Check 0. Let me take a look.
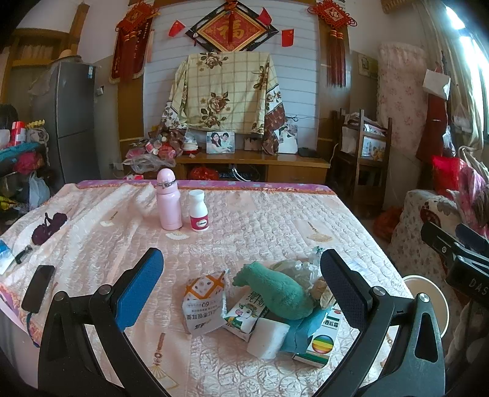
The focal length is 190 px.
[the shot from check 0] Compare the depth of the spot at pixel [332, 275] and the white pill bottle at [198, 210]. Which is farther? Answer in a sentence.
For the spot at pixel [332, 275] versus the white pill bottle at [198, 210], the deeper object is the white pill bottle at [198, 210].
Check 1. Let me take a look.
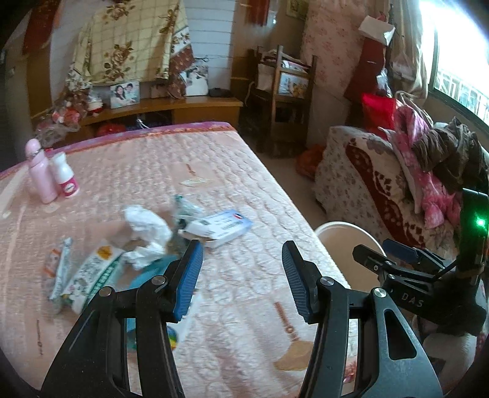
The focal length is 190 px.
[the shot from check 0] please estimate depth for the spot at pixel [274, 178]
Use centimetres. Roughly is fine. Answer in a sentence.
Looking through the camera, the spot at pixel [274, 178] is about 155 cm away.
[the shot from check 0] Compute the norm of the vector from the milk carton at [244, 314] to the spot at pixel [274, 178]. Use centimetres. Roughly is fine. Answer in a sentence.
The actual distance between the milk carton at [244, 314] and the spot at pixel [274, 178] is close to 139 cm.
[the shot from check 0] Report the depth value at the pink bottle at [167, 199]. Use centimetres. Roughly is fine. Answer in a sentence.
Looking through the camera, the pink bottle at [167, 199] is about 46 cm away.
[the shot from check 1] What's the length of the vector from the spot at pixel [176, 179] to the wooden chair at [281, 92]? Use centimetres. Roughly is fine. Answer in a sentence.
The distance from the spot at pixel [176, 179] to the wooden chair at [281, 92] is 125 cm.
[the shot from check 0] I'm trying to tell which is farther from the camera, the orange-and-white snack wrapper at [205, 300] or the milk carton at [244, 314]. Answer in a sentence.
Checking the orange-and-white snack wrapper at [205, 300] against the milk carton at [244, 314], the farther from the camera turns out to be the orange-and-white snack wrapper.
